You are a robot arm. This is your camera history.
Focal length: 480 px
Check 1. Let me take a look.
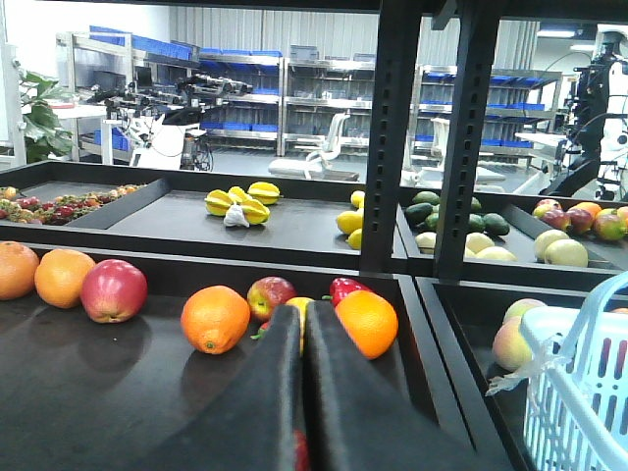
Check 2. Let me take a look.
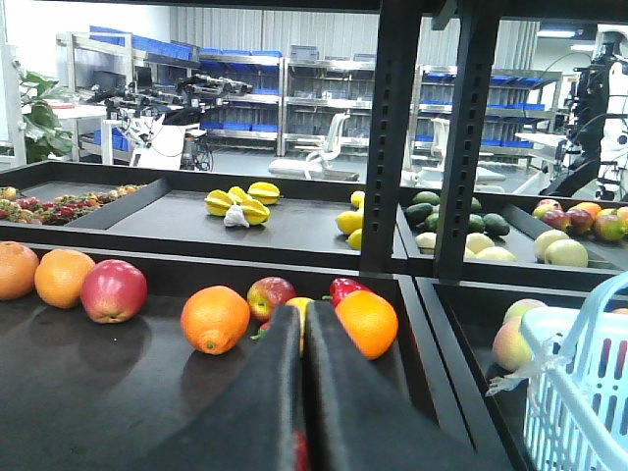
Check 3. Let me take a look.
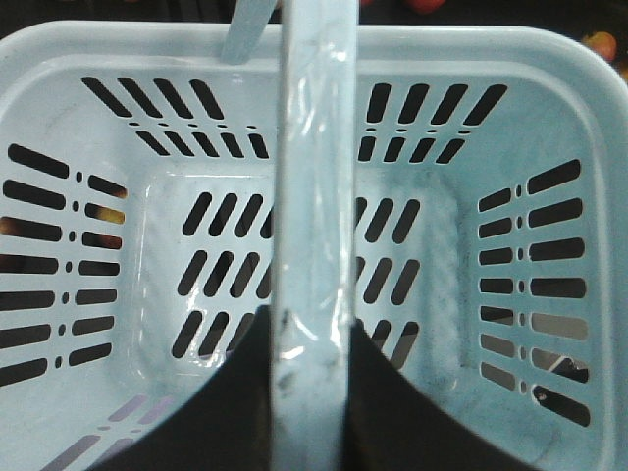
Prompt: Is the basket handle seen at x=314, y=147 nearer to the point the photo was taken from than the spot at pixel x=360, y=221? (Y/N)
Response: Y

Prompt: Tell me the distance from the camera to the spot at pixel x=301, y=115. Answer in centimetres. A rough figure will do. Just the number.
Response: 10

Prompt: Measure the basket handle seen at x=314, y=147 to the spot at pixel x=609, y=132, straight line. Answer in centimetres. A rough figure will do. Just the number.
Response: 15

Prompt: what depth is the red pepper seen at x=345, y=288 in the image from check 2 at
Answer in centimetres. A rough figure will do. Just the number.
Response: 77

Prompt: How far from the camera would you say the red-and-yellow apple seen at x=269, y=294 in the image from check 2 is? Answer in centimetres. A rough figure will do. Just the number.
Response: 75

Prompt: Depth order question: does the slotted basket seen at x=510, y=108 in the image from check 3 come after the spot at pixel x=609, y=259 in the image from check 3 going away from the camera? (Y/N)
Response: Y

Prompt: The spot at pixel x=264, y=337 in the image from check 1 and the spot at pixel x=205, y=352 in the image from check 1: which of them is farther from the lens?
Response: spot at pixel x=205, y=352 in the image from check 1

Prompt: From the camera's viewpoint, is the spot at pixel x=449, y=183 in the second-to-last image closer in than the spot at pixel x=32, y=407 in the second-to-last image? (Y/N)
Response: N

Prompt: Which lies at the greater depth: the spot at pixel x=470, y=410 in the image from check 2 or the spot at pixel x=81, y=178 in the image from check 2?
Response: spot at pixel x=81, y=178 in the image from check 2

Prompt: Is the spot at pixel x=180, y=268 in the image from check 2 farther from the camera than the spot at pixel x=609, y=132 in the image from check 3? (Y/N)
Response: Y

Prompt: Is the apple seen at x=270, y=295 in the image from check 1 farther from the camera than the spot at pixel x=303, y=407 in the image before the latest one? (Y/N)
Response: Y

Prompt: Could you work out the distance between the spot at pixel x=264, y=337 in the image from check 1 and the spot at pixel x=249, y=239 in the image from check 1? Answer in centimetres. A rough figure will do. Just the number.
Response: 109

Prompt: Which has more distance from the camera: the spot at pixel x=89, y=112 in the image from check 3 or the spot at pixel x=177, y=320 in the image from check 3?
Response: spot at pixel x=177, y=320 in the image from check 3

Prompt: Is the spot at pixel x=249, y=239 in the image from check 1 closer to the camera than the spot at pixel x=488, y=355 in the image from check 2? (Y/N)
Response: N

